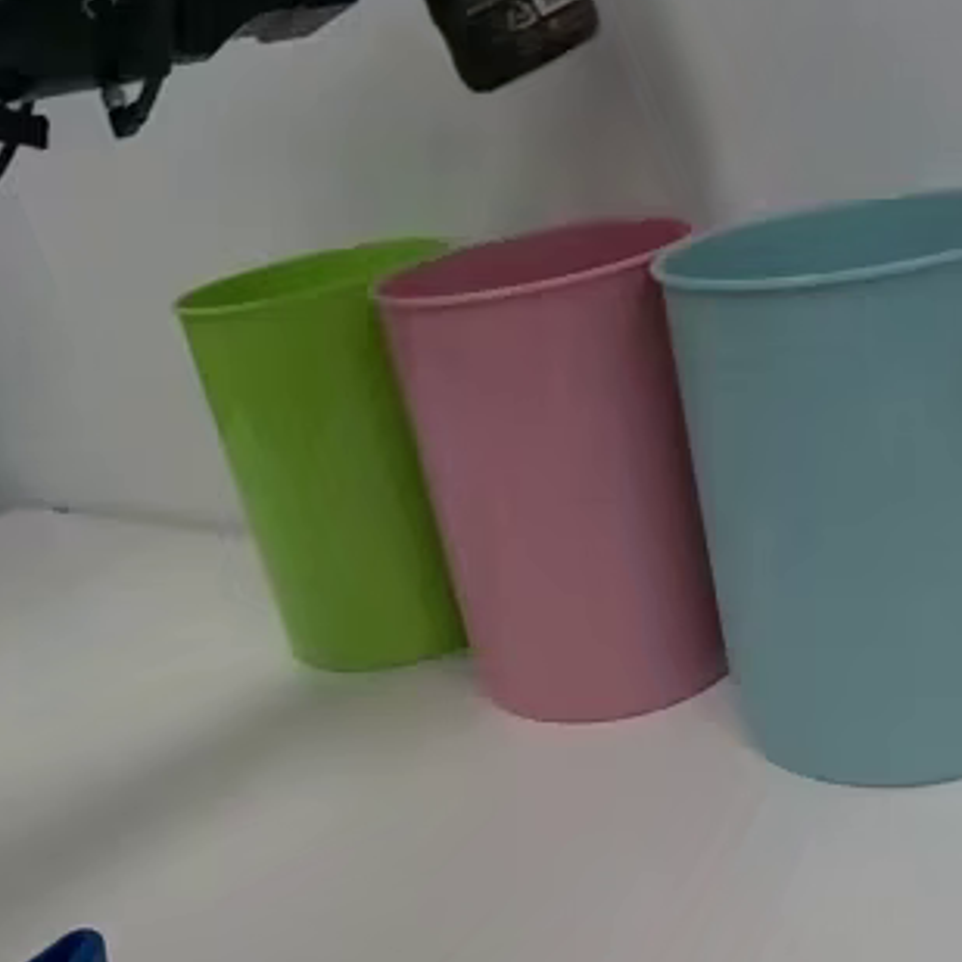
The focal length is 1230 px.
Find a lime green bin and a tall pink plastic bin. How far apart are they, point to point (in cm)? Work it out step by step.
Lime green bin: at (334, 449), depth ≈ 61.1 cm
Tall pink plastic bin: at (571, 477), depth ≈ 51.3 cm
Offset across the image ≈ 11.9 cm
Depth offset = 61.1 − 51.3 = 9.8 cm
Straight-line distance = √(offset across the image² + depth offset²) = √(11.9² + 9.8²) = 15.4 cm
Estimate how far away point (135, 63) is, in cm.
39.1
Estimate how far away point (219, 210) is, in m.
0.770
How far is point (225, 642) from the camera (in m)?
0.747
